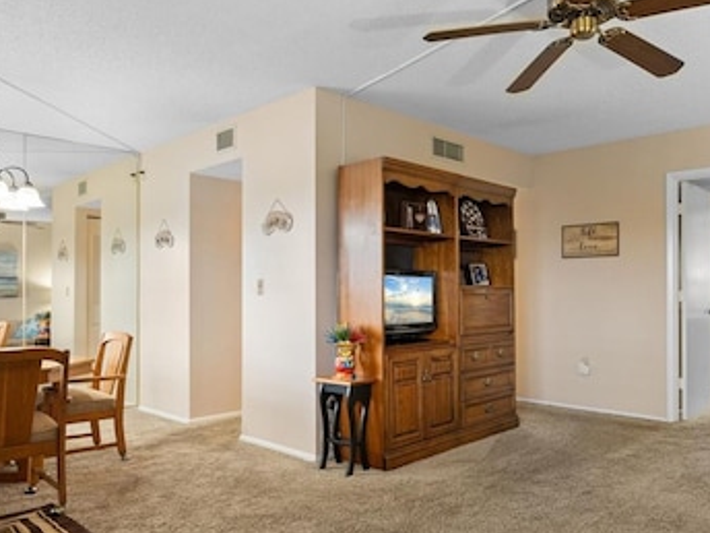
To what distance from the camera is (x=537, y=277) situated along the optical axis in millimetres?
6055

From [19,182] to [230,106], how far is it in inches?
92.9

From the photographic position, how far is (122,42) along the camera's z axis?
3682 millimetres

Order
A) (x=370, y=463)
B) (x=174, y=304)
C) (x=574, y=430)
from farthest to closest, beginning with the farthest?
1. (x=174, y=304)
2. (x=574, y=430)
3. (x=370, y=463)

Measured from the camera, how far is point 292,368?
434cm

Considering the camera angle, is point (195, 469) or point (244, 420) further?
point (244, 420)

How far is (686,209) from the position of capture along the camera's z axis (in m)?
5.09

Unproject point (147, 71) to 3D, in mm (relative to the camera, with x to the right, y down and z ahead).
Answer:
(-1311, -1247, 4125)

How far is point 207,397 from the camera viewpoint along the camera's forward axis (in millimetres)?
5559

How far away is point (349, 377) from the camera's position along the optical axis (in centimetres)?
389

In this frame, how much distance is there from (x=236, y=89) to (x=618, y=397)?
4.29 metres

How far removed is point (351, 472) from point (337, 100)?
264cm

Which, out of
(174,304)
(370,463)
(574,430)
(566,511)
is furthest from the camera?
(174,304)

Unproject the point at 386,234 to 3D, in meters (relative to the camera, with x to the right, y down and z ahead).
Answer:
(0.27, -0.23, 4.52)

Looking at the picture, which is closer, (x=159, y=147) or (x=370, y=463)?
(x=370, y=463)

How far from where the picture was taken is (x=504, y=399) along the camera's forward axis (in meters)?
4.80

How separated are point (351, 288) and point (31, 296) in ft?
10.5

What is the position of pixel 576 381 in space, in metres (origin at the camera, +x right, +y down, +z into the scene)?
(2.28, 1.18, 5.62)

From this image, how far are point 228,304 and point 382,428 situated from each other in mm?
2442

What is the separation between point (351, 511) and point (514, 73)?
2.98m

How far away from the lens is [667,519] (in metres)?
2.70

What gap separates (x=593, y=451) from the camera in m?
4.02
